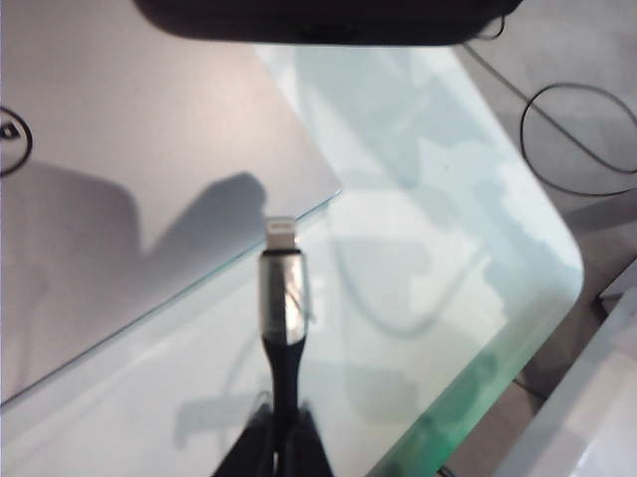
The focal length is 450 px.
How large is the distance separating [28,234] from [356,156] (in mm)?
213

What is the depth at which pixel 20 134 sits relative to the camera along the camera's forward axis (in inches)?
8.93

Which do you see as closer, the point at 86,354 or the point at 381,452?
the point at 86,354

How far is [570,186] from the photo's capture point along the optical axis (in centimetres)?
144.0

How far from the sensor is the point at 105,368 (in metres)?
0.232

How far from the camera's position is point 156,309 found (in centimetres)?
23.9

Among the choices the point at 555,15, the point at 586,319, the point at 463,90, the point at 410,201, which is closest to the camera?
the point at 410,201

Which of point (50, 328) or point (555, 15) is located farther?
point (555, 15)

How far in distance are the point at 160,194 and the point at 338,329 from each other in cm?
13.8

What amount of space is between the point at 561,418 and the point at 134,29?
13.72 inches

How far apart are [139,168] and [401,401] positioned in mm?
218

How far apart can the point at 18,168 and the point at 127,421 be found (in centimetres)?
13.8

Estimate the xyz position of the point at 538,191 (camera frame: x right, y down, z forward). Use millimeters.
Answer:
(192, -44, 412)

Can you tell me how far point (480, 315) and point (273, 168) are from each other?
19.5 centimetres

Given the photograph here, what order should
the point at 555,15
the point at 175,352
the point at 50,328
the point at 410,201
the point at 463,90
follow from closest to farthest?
the point at 50,328 → the point at 175,352 → the point at 410,201 → the point at 463,90 → the point at 555,15

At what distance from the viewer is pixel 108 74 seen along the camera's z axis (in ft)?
0.833

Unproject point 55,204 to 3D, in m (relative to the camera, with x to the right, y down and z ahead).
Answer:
(-0.135, -0.018, 0.226)

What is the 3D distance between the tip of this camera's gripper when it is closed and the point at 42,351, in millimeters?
167

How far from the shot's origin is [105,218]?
9.22 inches

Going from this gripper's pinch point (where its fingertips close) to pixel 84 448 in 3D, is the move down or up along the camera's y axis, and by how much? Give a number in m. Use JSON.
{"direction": "down", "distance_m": 0.064}

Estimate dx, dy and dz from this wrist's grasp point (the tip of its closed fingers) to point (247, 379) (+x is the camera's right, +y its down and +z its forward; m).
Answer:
(-0.037, 0.043, 0.167)

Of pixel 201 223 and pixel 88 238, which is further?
pixel 201 223

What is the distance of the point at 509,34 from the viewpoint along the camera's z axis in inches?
59.83

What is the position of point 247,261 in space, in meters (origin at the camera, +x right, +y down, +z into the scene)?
(-0.049, 0.014, 0.279)

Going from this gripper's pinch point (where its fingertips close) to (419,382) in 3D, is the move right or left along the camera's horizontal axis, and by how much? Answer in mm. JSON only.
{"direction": "right", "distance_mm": 73}

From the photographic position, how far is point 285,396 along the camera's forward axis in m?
0.094

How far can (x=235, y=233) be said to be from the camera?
0.861 ft
